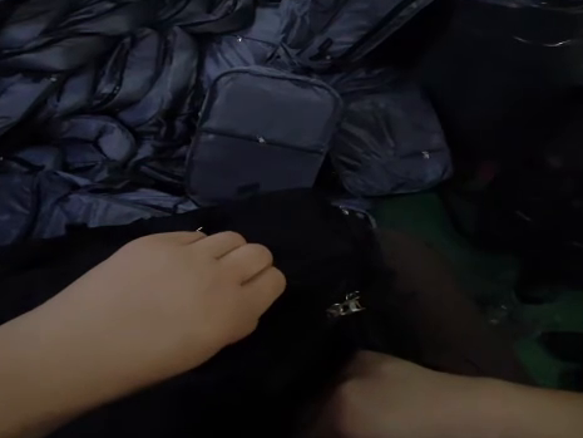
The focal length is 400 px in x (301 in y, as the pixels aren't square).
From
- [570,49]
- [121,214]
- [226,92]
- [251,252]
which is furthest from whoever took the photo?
[121,214]

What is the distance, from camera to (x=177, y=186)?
1.143 meters

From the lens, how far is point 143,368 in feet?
0.601

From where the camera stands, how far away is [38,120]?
1.101 meters

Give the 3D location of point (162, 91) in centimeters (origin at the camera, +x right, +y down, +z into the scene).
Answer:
(-36.3, -46.5, 103.1)

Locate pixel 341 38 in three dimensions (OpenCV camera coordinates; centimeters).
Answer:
(12.1, -56.6, 84.9)

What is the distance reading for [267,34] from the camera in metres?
1.091

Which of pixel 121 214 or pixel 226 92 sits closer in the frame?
pixel 226 92

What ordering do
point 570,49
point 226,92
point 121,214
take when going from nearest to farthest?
point 570,49
point 226,92
point 121,214

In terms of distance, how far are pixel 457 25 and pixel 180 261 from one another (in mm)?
964

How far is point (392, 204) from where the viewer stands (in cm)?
111.6

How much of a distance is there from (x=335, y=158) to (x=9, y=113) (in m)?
0.915

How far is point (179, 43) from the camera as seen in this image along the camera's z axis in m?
1.050

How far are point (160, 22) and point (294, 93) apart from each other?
0.577m

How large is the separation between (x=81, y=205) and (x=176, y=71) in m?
0.538

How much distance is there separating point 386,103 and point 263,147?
0.400m

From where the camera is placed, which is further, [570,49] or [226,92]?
[226,92]

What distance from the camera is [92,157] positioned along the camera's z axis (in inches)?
42.49

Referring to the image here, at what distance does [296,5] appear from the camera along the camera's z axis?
103.6 centimetres

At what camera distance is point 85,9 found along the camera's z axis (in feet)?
2.964

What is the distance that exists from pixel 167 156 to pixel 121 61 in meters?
0.386

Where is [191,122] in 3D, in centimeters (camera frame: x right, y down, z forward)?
(-28.1, -35.6, 106.3)
